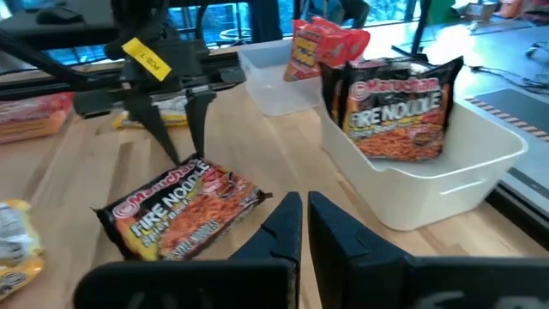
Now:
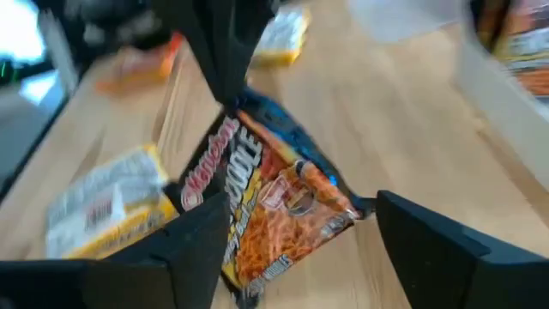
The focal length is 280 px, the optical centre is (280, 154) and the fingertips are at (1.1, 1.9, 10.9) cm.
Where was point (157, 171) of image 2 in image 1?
[24, 228]
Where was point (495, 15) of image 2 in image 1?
[337, 100]
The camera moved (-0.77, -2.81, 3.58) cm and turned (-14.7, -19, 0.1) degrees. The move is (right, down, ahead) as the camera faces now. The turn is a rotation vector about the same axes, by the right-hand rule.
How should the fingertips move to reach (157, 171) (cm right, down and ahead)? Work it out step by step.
Match in image 1: (24, 228)
Lens distortion: small
Corrected for the turn = (24, 228) rotated by (14.7, 19, -0.1) degrees = (163, 147)
Disparity in y = 147 − 171 = -24 px
Pixels from centre = 147 − 154 = -7 px
Depth = (focal length × move down − pixels from centre × move ahead) / disparity = (280 × (-2.81) − (-7) × 3.58) / (-24) = (-786.8 − (-25.06)) / (-24) = -761.74 / (-24) = 31.7 cm
Right of the camera = (x − centre x) × depth / focal length = (157 − 280) × 31.7 / 280 = -13.9 cm
Down from the camera = (y − centre y) × depth / focal length = (171 − 154) × 31.7 / 280 = 1.9 cm
Offset = (right, down, depth) − fingertips = (-13.9, 1.9, 31.7) − (1.1, 1.9, 10.9) = (-15.0, 0.0, 20.8) cm
If I closed now, would that point be between the fingertips? no
